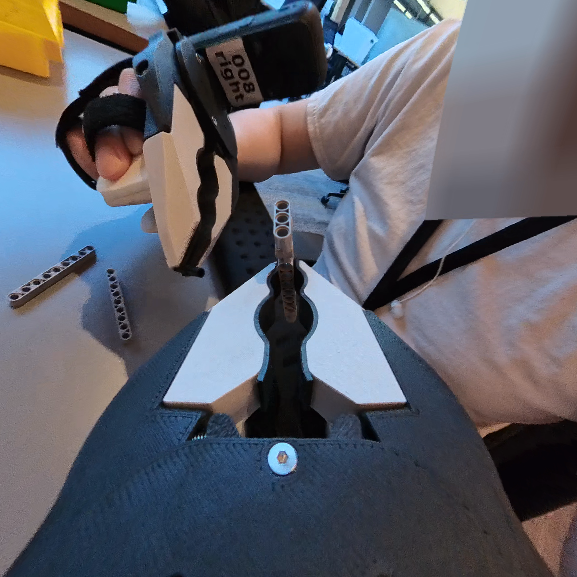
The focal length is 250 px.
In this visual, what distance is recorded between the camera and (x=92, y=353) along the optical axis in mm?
184

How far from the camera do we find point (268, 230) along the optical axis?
33.5 centimetres

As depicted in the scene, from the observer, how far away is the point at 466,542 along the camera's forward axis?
0.132ft

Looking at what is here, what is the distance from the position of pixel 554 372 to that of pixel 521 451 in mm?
322

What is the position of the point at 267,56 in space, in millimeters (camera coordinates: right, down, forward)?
(-14, -155, 164)

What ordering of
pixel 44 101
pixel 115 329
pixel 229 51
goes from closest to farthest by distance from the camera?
pixel 229 51, pixel 115 329, pixel 44 101

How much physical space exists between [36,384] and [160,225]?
0.474 feet

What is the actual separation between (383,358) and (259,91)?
0.208 m

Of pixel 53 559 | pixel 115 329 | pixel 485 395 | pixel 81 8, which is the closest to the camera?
pixel 53 559

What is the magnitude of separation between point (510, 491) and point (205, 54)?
0.689m

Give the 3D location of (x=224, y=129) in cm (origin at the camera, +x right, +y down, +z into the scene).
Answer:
(-4.8, -11.9, 18.5)

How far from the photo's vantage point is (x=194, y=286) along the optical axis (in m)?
0.256

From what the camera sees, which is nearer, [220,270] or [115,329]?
[115,329]

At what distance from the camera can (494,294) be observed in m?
0.216

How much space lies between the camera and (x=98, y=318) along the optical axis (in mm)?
199

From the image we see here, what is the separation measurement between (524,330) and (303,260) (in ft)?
1.211

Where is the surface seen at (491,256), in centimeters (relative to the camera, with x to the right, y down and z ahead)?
(18.1, -2.9, 22.0)

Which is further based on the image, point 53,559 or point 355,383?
point 355,383

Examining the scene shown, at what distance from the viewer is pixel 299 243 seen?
0.548 m

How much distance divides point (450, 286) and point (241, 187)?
0.300m

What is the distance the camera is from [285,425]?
0.642 feet

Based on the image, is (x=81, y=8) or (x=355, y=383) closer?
(x=355, y=383)

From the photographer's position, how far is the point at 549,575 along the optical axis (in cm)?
4.0
